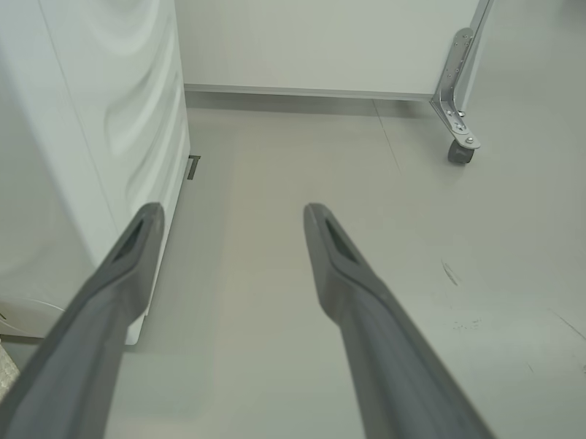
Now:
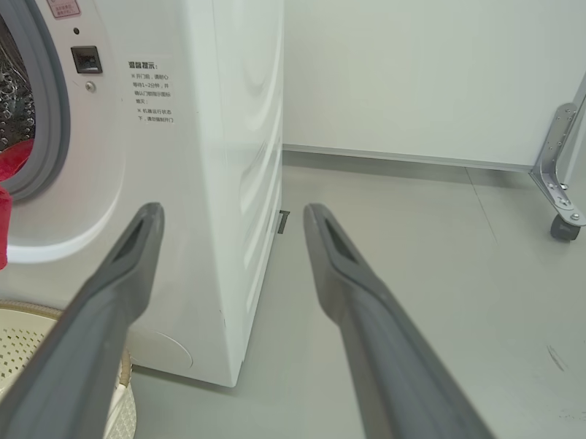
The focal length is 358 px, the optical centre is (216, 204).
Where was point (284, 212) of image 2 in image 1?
[194, 157]
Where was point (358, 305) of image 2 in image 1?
on the gripper
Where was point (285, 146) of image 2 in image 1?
[190, 86]
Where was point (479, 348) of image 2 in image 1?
[380, 275]
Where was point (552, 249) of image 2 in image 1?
[450, 173]
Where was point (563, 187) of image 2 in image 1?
[460, 114]
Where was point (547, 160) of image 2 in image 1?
[446, 87]
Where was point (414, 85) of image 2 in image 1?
[318, 11]
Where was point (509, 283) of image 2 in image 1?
[409, 209]
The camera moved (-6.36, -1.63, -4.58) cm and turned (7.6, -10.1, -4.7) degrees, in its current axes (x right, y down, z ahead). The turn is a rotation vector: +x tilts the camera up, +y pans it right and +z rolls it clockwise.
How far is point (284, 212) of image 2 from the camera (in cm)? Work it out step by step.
In image 1: (194, 157)
Lens distortion: small
With the camera's turn undone = (194, 157) rotated by (-7.6, 10.1, 4.7) degrees = (259, 206)
Disparity in x = 259 - 284 = -25 px
Pixels from centre = 259 - 216 = 43 px
Depth = (focal length * move right - pixels from centre * move ahead) / disparity = (358 * (-6.36) - 43 * (-4.58)) / (-25) = (-2276.88 - (-196.94)) / (-25) = -2079.94 / (-25) = 83.2 cm
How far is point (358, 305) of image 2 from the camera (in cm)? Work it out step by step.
In image 1: it moves with the camera, so can't triangulate
Depth ~ 7.7 cm
